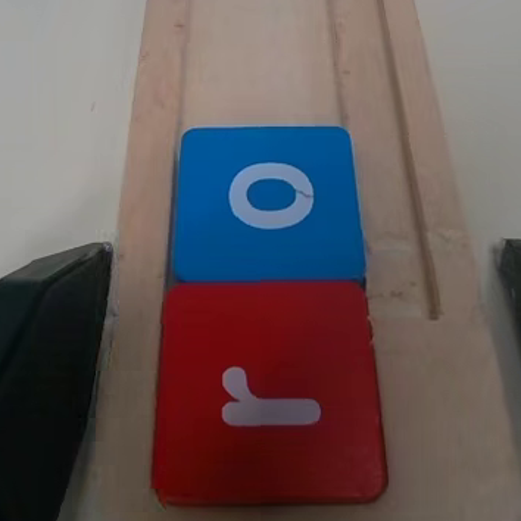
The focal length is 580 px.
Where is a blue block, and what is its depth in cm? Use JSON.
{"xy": [265, 197], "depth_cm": 9.8}
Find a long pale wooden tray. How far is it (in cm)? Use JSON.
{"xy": [281, 18], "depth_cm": 13.7}
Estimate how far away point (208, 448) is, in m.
0.076
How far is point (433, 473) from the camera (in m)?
0.081
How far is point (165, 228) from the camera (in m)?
0.103
